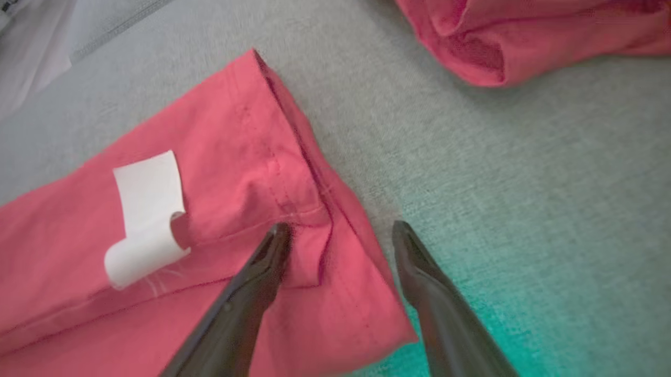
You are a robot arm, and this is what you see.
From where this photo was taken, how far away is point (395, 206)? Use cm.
10.0 cm
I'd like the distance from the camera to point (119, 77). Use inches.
7.2 in
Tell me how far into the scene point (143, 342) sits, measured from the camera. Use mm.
106 mm
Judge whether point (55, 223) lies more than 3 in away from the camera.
yes
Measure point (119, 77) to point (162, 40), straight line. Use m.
0.042 m
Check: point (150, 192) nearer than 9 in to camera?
yes
